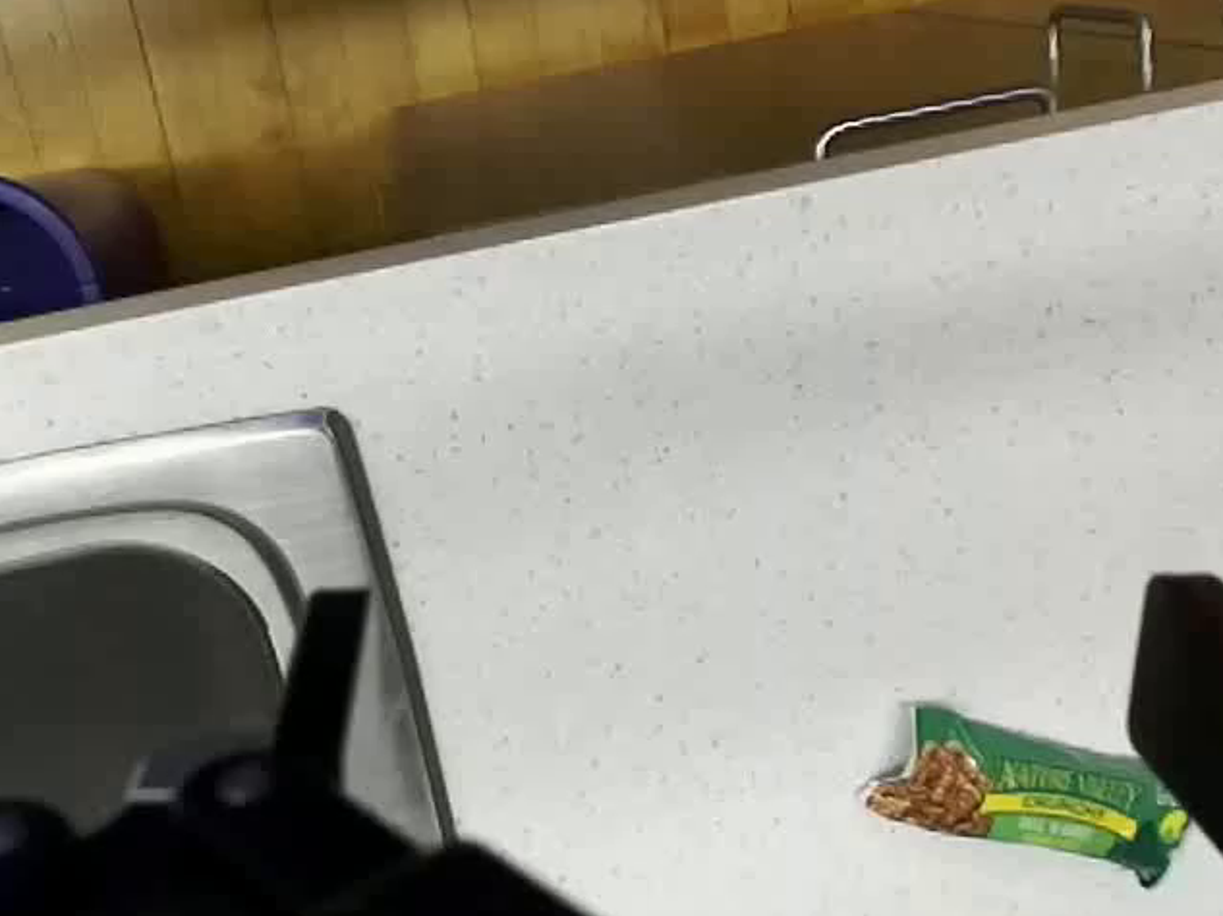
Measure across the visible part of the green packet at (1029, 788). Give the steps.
True span ~ 4.4 cm
Edge pixels: (1016, 841), (1042, 740)
Apparent span = sqrt((1042 - 1016)**2 + (841 - 740)**2) = 104 px
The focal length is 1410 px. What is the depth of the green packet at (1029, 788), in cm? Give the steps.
Depth = focal length * true span / apparent span = 1410 * 4.4 / 104 = 59.7 cm
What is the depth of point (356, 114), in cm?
130.4
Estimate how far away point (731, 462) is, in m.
0.51
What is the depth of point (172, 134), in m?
1.30
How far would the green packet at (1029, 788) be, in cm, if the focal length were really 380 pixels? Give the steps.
Depth = focal length * true span / apparent span = 380 * 4.4 / 104 = 16.1 cm
